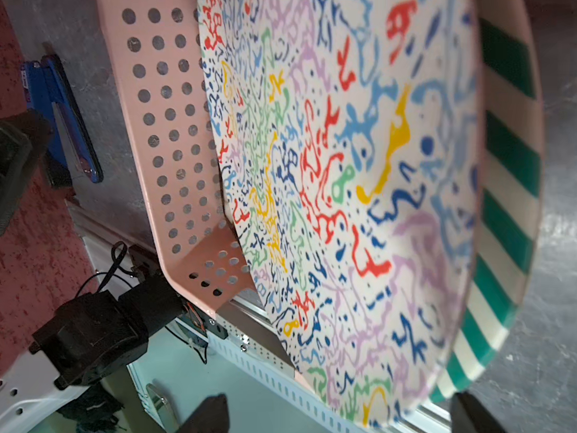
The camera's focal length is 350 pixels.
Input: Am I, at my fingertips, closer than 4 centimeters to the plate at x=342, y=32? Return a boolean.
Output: False
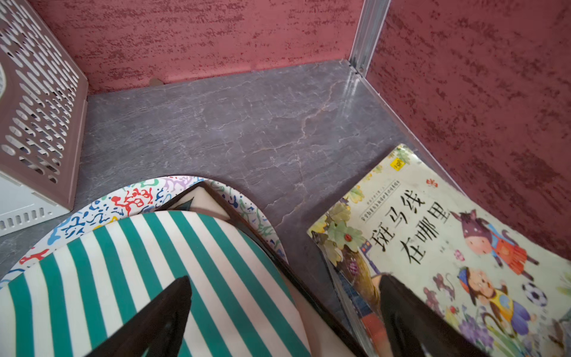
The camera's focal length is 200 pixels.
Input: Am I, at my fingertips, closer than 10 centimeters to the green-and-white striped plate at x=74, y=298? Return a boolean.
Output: False
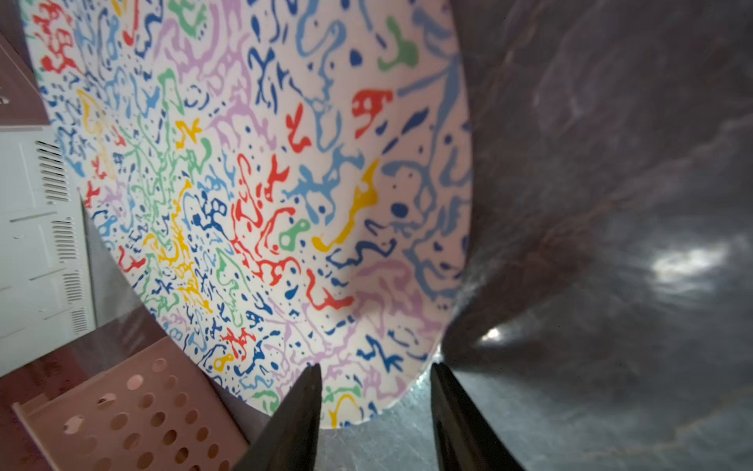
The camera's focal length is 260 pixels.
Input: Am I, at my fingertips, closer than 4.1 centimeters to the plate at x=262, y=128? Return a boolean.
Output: False
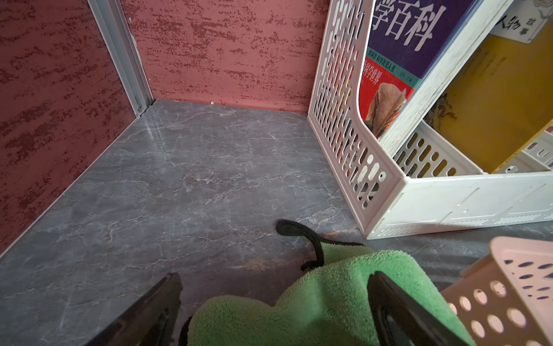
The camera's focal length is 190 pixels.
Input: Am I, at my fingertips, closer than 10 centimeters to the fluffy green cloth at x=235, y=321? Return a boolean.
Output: True
